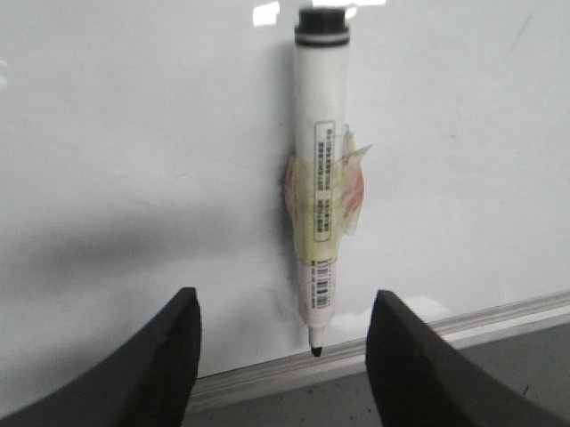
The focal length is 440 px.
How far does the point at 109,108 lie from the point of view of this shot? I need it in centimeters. 14.9 cm.
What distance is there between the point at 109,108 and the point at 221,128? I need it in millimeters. 38 mm.
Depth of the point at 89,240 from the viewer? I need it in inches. 6.7 in.
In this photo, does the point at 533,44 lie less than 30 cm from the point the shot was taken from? Yes.
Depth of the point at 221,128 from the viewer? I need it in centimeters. 15.7 cm.
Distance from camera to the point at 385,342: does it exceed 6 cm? Yes.
